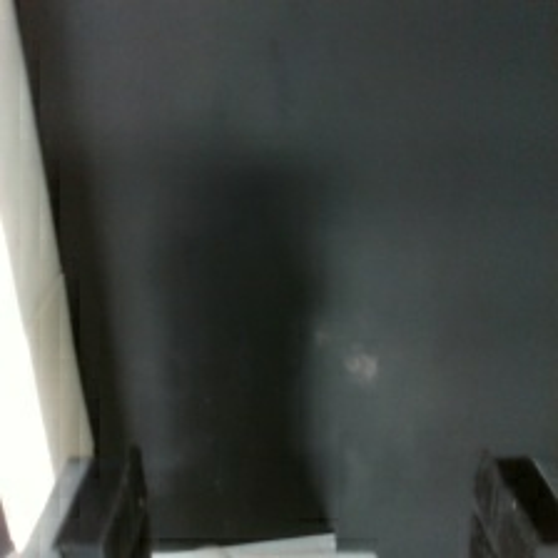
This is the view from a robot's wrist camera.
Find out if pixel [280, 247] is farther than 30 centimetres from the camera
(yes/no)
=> no
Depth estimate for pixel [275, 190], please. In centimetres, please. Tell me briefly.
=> Pixel [275, 190] appears at a camera distance of 15.8 centimetres.
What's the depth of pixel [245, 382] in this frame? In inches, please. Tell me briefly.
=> Pixel [245, 382] lies at roughly 7.0 inches from the camera.
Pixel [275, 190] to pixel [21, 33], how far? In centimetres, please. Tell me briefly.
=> The vector from pixel [275, 190] to pixel [21, 33] has a length of 9.5 centimetres.
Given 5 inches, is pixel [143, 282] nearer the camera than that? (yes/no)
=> no
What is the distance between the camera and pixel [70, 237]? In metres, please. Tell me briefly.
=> The estimated depth of pixel [70, 237] from the camera is 0.157 metres.
